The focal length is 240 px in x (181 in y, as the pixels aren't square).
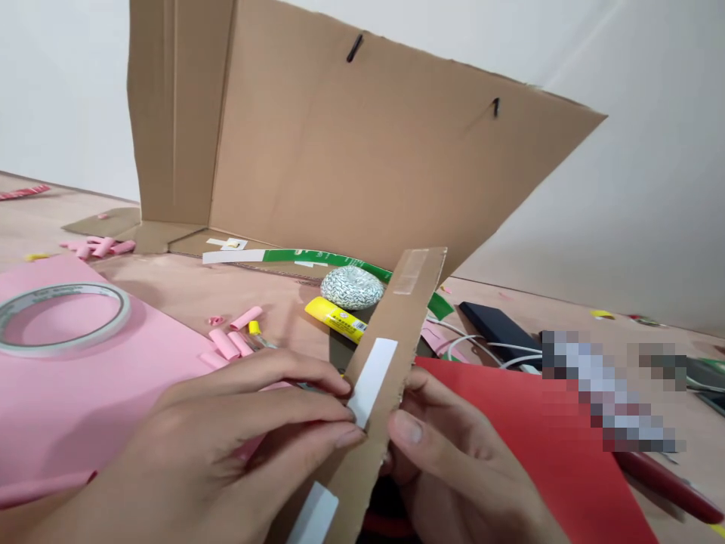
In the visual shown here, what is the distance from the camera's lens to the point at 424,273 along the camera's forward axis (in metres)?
0.209

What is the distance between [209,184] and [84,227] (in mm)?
186

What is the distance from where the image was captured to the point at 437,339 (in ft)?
1.134

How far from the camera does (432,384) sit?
17.2 centimetres

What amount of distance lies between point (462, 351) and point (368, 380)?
0.231m

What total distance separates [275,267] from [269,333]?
0.440 ft

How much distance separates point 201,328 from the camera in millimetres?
212

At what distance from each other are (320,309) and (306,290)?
0.059 meters

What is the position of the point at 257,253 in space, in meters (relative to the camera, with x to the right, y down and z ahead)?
(-0.143, -0.035, 0.306)

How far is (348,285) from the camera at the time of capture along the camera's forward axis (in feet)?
0.925

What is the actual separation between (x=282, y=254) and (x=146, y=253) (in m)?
0.177

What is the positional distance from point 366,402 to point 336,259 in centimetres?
27.5

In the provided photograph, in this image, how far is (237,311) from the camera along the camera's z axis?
0.248m

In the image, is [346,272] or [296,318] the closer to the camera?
[296,318]

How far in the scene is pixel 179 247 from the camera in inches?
11.49

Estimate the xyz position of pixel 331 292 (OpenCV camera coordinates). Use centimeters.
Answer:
(-3.9, 3.3, 28.6)

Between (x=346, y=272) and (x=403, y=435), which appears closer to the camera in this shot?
(x=403, y=435)

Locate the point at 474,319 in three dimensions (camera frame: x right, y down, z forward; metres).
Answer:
(0.161, 0.093, 0.397)

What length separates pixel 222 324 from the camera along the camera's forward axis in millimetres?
223

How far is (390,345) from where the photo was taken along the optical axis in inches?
6.59

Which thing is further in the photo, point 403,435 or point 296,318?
point 296,318
